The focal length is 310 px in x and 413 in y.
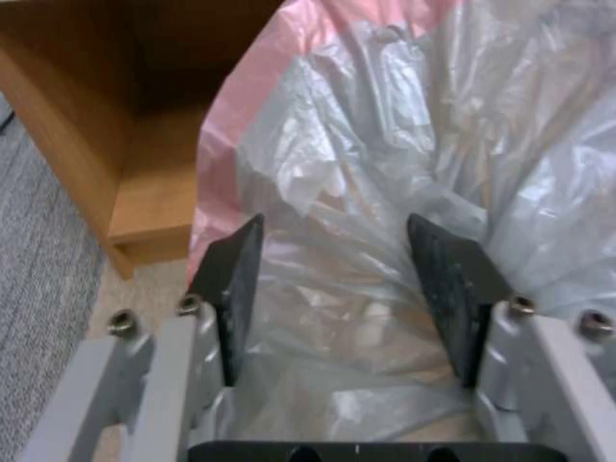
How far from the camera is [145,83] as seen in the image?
540mm

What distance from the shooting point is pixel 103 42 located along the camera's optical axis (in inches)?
16.48

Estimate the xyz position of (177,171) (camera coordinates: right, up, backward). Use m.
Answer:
(-0.183, 0.063, -0.436)

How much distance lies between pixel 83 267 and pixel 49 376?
119 millimetres

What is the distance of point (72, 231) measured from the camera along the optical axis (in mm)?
476

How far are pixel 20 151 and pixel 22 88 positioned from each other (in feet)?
1.309

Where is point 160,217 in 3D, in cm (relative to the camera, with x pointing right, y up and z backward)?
(-18.9, 1.3, -39.8)

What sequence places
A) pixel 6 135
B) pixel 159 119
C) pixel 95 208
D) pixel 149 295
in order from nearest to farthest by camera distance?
pixel 95 208
pixel 149 295
pixel 159 119
pixel 6 135

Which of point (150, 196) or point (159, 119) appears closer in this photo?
point (150, 196)

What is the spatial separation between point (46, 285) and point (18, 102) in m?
0.240

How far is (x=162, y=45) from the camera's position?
1.782 ft

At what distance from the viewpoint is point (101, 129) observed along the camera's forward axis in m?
0.392

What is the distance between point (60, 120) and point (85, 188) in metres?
0.058

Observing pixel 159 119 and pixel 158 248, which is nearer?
pixel 158 248

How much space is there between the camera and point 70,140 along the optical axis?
331 mm

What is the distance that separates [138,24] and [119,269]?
312 millimetres

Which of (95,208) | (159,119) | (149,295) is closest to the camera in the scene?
(95,208)

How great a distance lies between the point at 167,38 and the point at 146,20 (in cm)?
3.6

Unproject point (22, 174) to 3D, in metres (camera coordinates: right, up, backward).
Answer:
(-0.495, 0.073, -0.535)

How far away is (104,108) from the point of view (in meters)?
0.405

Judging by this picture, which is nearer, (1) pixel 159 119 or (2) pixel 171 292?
(2) pixel 171 292

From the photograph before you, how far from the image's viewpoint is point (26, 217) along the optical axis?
489 millimetres

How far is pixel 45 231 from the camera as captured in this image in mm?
476
